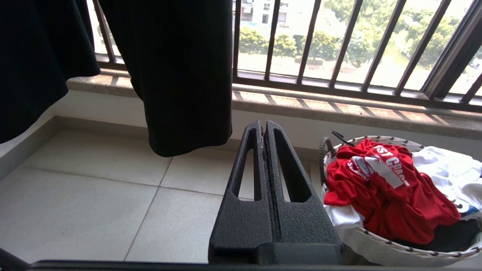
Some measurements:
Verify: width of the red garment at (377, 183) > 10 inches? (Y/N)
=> N
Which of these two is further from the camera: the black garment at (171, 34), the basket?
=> basket
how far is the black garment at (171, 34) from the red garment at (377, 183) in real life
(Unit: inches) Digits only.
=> 18.4
